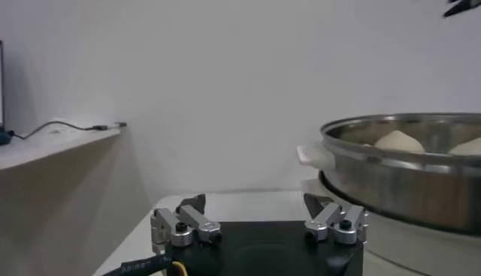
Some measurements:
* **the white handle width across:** 4.5 cm.
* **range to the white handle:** 32.4 cm.
